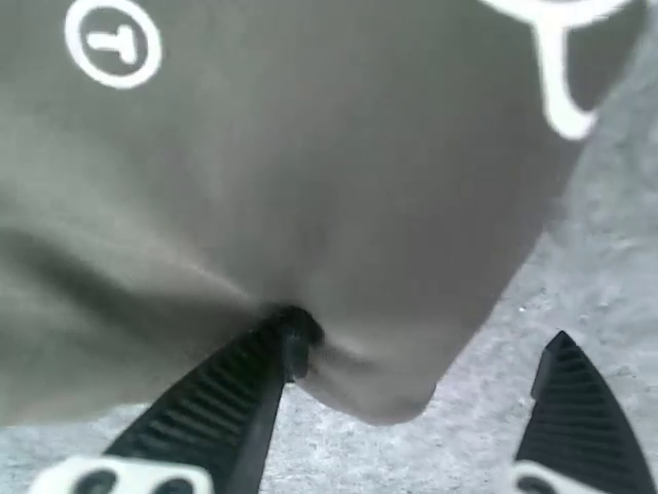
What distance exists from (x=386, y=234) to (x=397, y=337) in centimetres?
3.4

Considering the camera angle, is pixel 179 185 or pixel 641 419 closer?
pixel 179 185

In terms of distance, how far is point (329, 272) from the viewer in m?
0.123

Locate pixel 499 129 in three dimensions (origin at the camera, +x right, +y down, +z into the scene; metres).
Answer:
(0.034, -0.025, 0.100)

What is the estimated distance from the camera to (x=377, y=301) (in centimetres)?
12.5

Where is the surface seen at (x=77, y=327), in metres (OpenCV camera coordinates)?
(-0.073, 0.022, 0.130)

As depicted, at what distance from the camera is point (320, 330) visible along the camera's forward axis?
13.3 cm

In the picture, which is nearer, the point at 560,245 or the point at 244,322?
the point at 560,245

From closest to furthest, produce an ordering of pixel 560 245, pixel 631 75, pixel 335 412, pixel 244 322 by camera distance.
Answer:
pixel 631 75, pixel 560 245, pixel 244 322, pixel 335 412

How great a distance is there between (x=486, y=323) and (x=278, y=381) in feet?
0.193

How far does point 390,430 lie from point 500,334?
0.212 feet

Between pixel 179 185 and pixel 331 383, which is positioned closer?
pixel 179 185

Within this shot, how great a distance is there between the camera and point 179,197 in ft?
0.374

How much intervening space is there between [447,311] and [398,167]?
0.147ft

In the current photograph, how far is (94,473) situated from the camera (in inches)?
2.89

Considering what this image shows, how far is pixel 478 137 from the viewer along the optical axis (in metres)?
0.101

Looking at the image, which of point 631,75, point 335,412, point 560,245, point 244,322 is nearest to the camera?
point 631,75

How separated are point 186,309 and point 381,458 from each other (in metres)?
0.109

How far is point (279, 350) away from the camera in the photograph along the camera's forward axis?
115mm

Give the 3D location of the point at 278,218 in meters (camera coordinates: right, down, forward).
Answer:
(-0.015, -0.007, 0.116)

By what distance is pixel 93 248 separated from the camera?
0.123 m

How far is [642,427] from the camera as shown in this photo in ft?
0.593

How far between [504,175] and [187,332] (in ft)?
0.315
